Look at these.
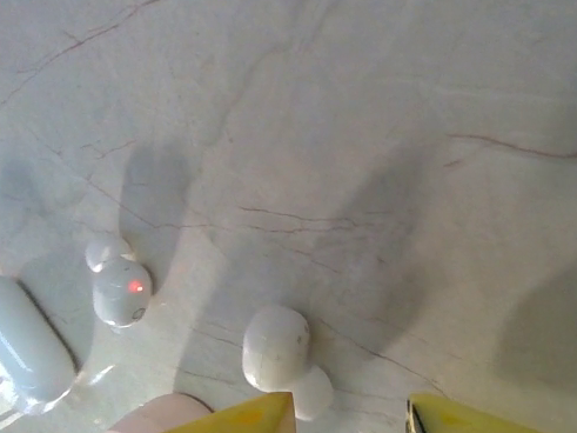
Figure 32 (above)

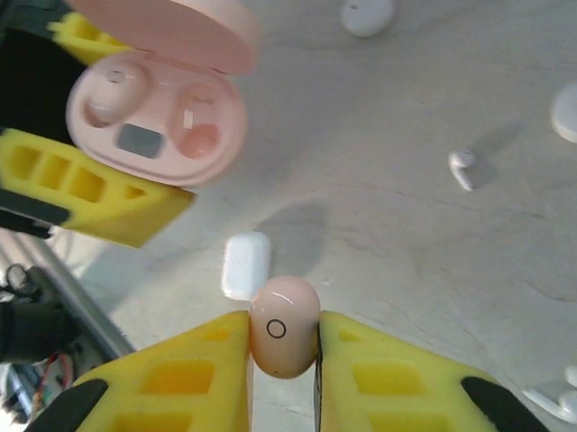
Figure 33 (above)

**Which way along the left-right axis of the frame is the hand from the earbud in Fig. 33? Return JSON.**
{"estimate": "left"}

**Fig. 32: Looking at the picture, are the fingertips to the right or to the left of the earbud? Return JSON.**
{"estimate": "right"}

